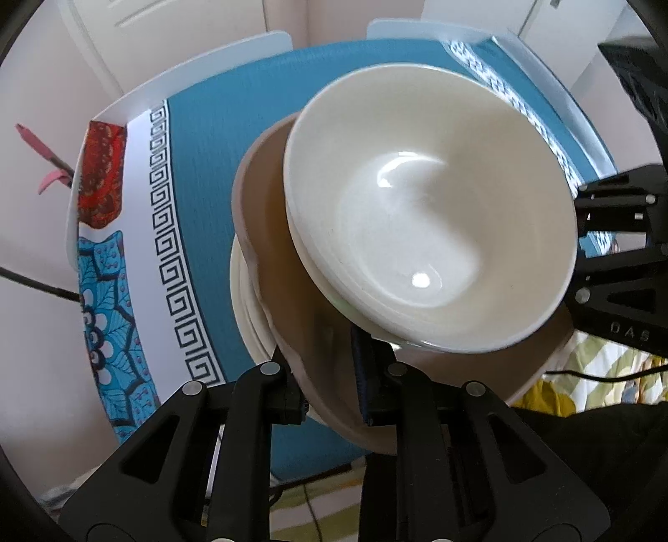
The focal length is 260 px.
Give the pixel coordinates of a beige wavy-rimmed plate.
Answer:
(267,217)

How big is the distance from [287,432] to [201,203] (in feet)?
0.555

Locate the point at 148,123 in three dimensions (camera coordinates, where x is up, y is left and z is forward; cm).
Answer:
(14.5, 19.3, 18.7)

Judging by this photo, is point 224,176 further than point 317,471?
Yes

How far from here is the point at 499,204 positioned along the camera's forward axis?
0.108 meters

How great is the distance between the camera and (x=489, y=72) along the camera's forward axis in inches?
10.18

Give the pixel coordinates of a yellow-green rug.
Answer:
(606, 367)

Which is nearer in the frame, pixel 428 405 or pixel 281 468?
pixel 428 405

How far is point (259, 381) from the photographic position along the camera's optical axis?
0.072 m

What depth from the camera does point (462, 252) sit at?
11.8 centimetres

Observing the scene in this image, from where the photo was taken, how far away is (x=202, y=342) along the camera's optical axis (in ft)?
0.480

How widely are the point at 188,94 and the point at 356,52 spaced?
0.198m

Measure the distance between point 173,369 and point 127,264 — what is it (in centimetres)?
9.2

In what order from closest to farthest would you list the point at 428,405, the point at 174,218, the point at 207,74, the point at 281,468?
the point at 428,405 → the point at 281,468 → the point at 174,218 → the point at 207,74

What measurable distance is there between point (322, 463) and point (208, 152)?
248 mm

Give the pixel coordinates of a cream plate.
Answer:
[244,304]

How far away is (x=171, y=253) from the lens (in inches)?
6.27

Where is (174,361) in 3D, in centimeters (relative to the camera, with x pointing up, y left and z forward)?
(-6.8, 10.6, 14.0)

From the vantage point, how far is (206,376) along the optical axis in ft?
0.458

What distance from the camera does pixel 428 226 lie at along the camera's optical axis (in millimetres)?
121
